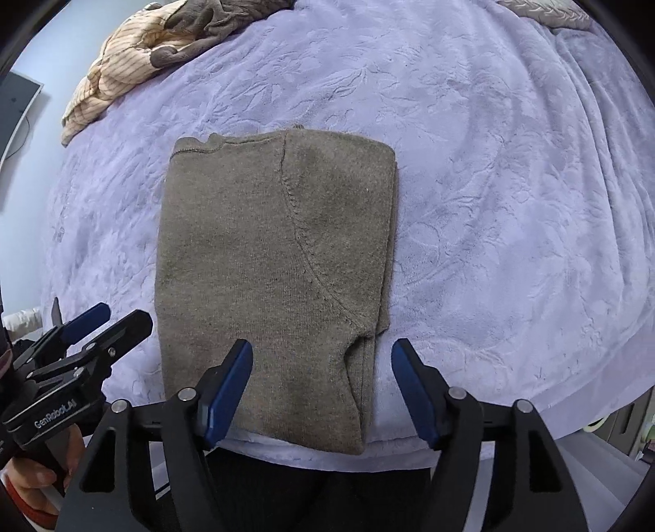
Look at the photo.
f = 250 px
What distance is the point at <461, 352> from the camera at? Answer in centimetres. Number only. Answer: 17.6
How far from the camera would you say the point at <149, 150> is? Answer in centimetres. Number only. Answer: 29.4
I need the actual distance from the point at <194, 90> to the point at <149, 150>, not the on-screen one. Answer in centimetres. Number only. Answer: 12.4
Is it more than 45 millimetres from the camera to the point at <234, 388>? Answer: Yes
